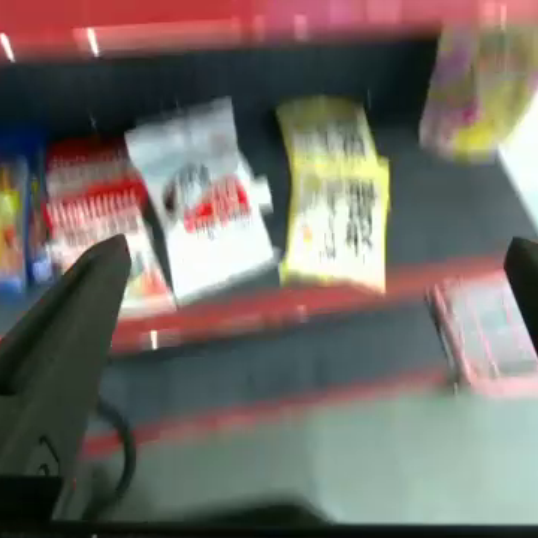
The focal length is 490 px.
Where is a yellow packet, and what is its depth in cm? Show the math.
Position in the image: (341, 189)
Edges: (291, 221), (386, 225)
Size in the image = √((386 - 291)² + (225 - 221)²) = 95 px
Actual size ≈ 12.7 cm
Depth = focal length · actual size / size in the image = 490 · 12.7 / 95 = 65.5 cm
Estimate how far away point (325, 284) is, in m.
0.630
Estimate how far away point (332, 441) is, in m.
1.040
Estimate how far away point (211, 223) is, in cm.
61.2
